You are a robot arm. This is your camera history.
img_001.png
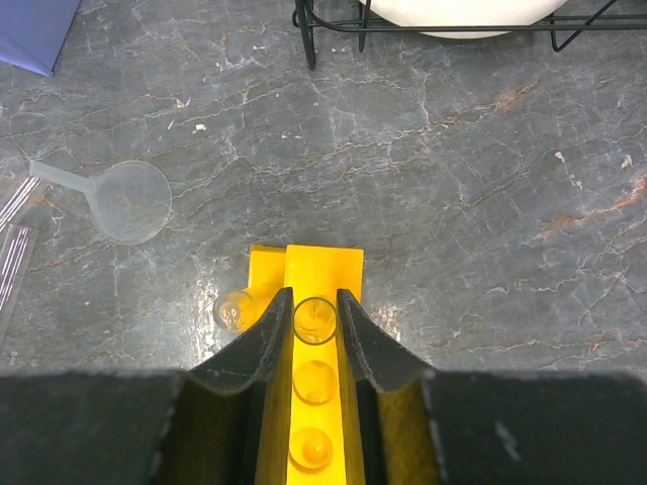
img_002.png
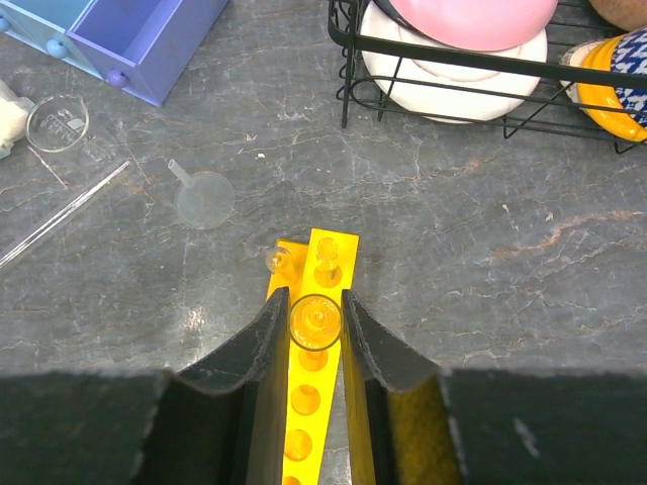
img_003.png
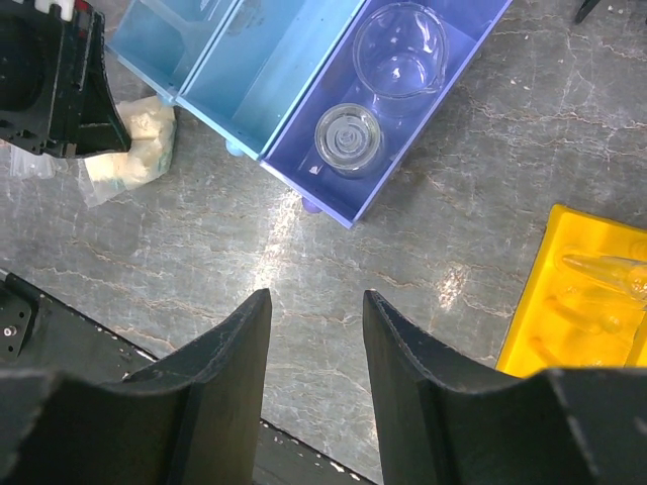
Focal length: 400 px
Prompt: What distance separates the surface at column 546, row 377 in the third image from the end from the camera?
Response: 1.4 inches

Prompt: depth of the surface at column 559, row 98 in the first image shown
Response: 11.4 inches

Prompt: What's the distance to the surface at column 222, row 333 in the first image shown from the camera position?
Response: 11.2 inches

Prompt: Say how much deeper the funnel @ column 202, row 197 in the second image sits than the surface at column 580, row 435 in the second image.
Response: 15.2 inches

